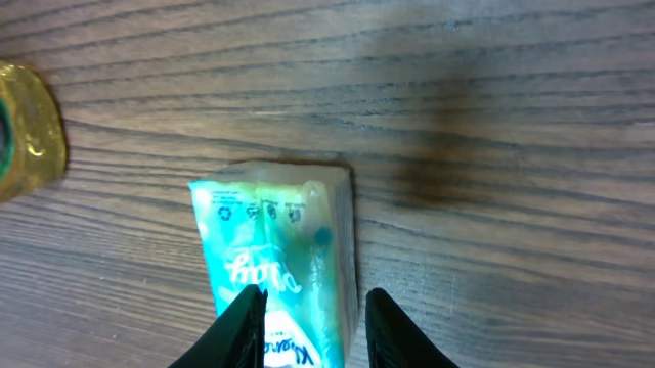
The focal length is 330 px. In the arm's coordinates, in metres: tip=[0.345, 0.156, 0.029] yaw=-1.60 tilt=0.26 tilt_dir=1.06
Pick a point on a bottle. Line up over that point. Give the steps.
Bottle: at (33, 143)
Going straight down, the gripper lands at: (325, 299)
Error right in the picture ≈ -0.131 m
Error up in the picture ≈ 0.035 m
Picture right, in the arm's axes = (cos(yaw), sin(yaw)) = (cos(-1.60), sin(-1.60)) = (-0.029, -1.000)
Picture up, in the arm's axes = (-sin(yaw), cos(yaw)) = (1.000, -0.029)
Move = error right · picture right + error up · picture up = -0.131 · (-0.029, -1.000) + 0.035 · (1.000, -0.029) = (0.039, 0.130) m
Target = tip + move = (0.345, 0.156) + (0.039, 0.130) = (0.384, 0.286) m
Distance to move = √(0.039² + 0.130²) = 0.136 m
Lined up before moving (within 0.02 m)? 0.136 ≥ 0.02, so no
